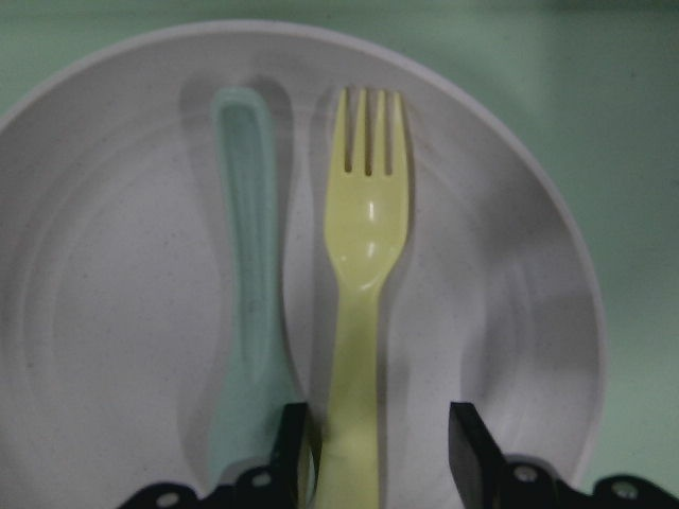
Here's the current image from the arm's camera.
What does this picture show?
It shows a yellow fork and a teal utensil on a pale round plate, seen from above with my open gripper at the bottom.

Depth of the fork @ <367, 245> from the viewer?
147 millimeters

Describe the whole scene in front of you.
I'm looking down at a round, pale grey plate on a light green surface. A yellow fork and a teal utensil lie side by side on it, with the fork's tines pointing toward the top of the view. The dark fingers of my gripper are open at the bottom edge.

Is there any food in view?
No, there's no food.

